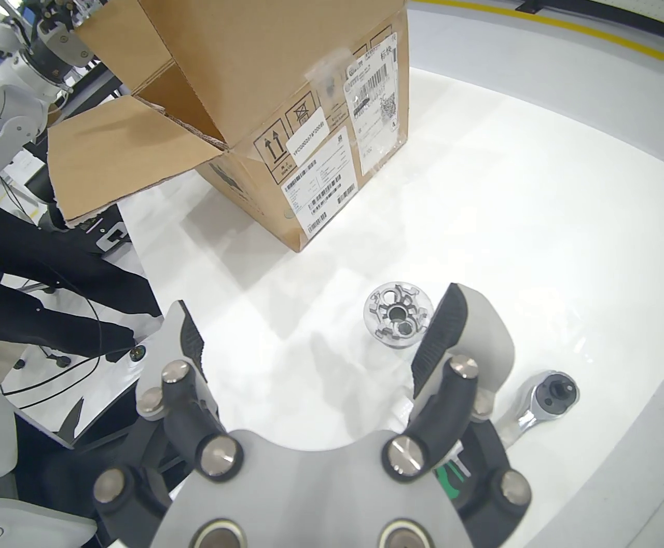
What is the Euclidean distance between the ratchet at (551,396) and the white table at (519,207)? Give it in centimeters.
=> Approximately 19.8 cm.
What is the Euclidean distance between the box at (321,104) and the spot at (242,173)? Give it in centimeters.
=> Approximately 9.9 cm.
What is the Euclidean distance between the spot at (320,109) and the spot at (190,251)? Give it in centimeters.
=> Approximately 30.6 cm.
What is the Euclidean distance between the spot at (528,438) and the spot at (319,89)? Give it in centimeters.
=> Approximately 34.8 cm.
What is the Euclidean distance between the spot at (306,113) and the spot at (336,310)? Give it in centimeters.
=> Approximately 20.5 cm.
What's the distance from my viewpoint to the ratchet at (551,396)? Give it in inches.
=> Approximately 7.6 in.
